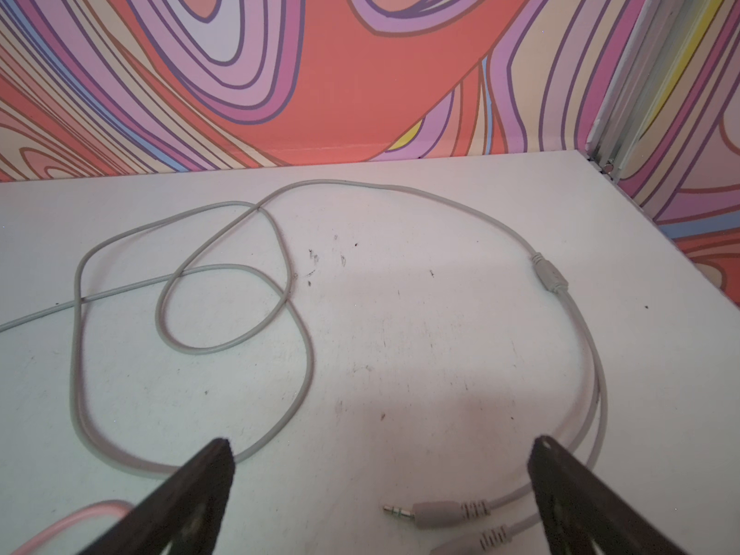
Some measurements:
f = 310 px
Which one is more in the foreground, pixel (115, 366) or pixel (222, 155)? pixel (115, 366)
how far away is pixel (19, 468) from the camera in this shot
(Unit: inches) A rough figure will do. 7
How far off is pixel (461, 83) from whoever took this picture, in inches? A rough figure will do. 14
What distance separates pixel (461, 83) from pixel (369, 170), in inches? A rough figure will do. 6
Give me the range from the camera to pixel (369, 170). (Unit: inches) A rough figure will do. 14
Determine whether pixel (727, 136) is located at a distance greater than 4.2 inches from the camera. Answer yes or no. Yes.
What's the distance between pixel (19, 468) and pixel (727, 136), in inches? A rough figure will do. 22
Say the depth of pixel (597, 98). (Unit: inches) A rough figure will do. 14
